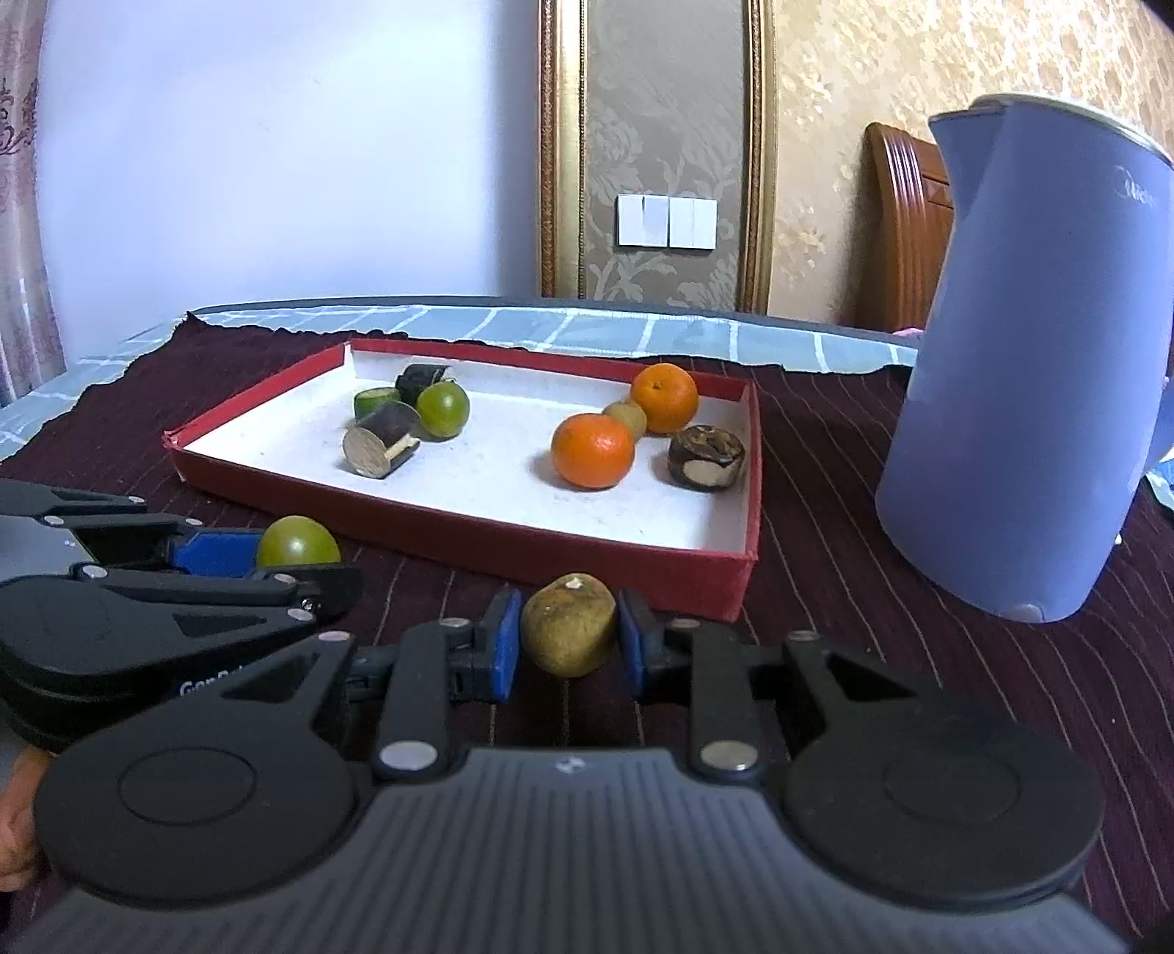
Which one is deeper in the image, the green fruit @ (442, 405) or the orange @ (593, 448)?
the green fruit
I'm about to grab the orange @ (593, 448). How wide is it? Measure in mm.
42mm
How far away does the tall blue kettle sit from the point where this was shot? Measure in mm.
160mm
